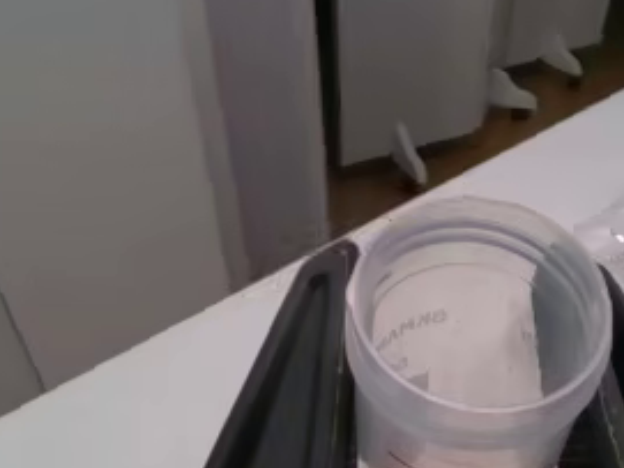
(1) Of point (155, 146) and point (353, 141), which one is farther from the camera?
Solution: point (353, 141)
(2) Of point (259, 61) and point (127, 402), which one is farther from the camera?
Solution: point (259, 61)
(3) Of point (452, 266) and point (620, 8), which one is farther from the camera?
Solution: point (620, 8)
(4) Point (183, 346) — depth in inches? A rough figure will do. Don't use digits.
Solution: twenty-one inches
